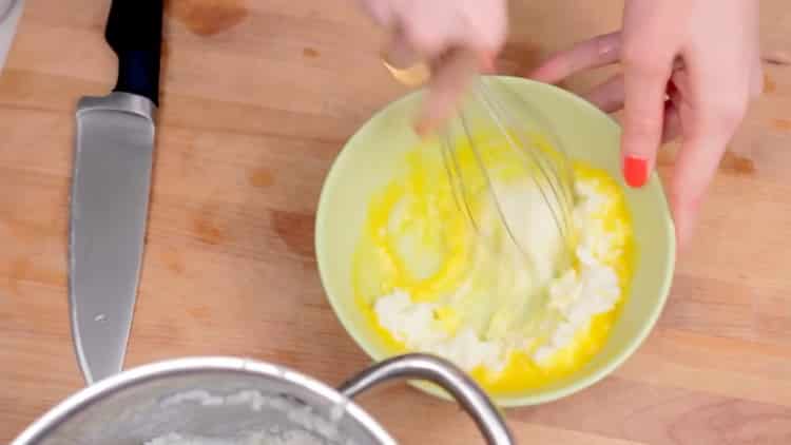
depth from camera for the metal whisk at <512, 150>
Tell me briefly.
About 74.3 centimetres.
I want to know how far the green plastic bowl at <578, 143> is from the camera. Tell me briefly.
72.2 centimetres.
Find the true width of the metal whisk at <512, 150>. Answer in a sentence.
I'd put it at 6.5 centimetres.
